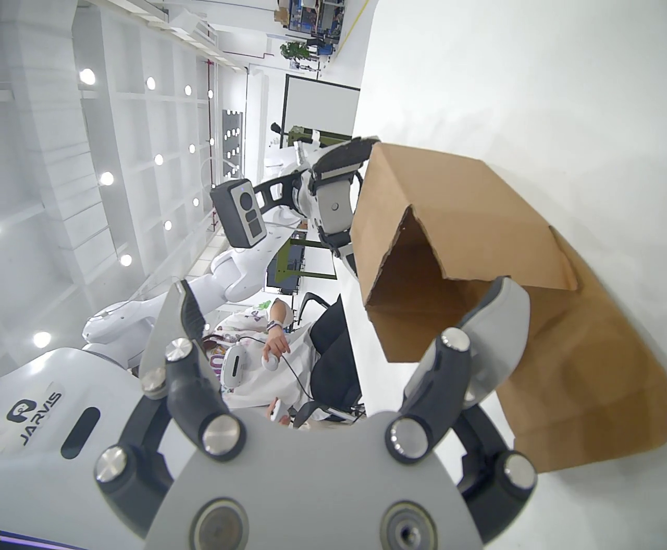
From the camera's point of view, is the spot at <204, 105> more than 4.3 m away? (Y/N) Y
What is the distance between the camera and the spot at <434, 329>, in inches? It's 6.1 in away.
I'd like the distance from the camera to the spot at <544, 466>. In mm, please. Roughly 109 mm from the viewpoint.
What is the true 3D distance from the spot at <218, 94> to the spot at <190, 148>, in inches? 56.3 in or so.
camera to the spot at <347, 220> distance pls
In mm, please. Depth: 276 mm.
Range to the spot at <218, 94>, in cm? Maybe 562.5 cm.
